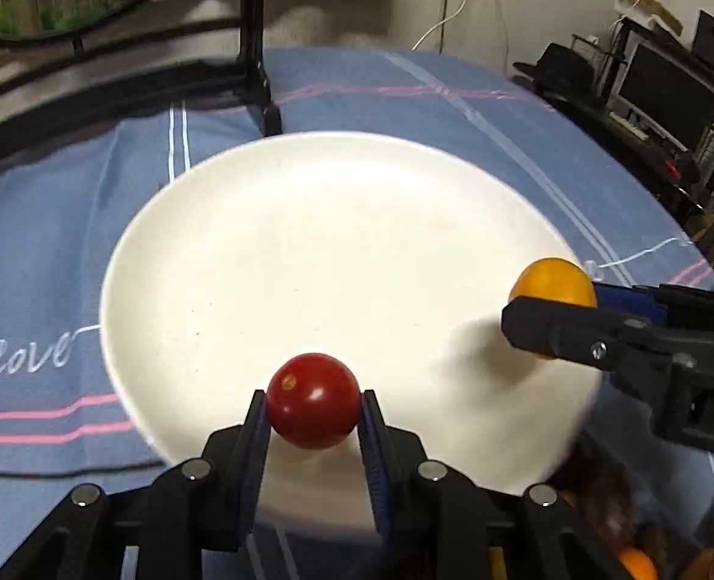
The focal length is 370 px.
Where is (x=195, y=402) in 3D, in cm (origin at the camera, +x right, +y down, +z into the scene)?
(-6.7, 4.7, 14.0)

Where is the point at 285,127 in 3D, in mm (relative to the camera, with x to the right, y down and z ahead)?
(-64, -154, 324)

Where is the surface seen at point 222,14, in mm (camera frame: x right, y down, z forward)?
(-313, -712, 712)

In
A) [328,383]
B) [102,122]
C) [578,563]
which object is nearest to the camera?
[578,563]

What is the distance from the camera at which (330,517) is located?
0.101 m

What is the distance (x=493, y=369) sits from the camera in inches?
6.90

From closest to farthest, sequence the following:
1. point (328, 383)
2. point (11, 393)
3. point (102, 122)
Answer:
1. point (328, 383)
2. point (11, 393)
3. point (102, 122)

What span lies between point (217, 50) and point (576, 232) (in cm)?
94.4

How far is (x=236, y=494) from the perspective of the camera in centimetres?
6.8

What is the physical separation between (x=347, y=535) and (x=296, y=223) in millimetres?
180

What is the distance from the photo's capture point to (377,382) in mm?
165

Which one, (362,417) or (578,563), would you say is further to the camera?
(362,417)

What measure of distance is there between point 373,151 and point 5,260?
0.948ft

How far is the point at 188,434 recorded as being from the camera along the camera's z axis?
0.390 ft

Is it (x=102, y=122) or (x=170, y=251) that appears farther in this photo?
(x=102, y=122)

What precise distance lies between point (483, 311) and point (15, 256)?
0.318 meters

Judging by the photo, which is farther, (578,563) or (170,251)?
(170,251)

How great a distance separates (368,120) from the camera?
33.3 cm

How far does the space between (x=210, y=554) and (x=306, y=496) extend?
0.165ft

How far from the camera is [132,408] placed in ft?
0.362

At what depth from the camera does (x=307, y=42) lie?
0.864m

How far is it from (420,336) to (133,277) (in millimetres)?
147

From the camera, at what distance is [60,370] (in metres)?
0.143
